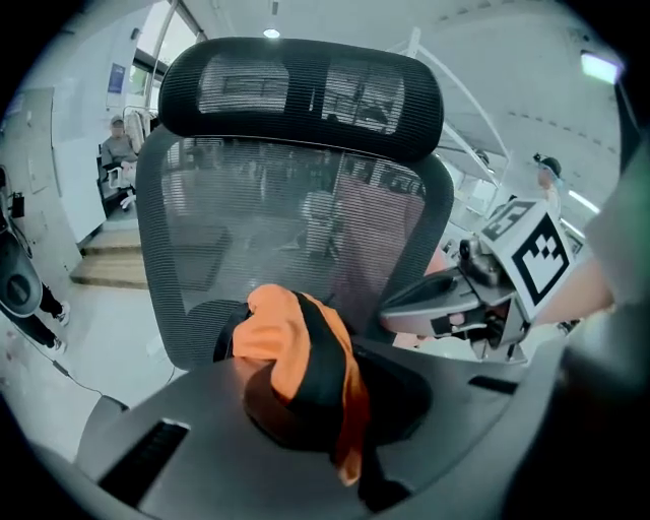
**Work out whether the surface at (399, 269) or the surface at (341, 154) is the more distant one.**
The surface at (399, 269).

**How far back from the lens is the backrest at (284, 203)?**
203 millimeters.

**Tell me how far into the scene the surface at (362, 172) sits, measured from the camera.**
202 millimeters.

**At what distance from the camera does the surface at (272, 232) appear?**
210 millimeters.

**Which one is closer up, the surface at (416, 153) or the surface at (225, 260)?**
The surface at (416, 153).

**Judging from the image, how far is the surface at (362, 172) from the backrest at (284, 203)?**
120 millimeters.

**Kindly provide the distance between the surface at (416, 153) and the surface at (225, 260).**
309 millimeters.

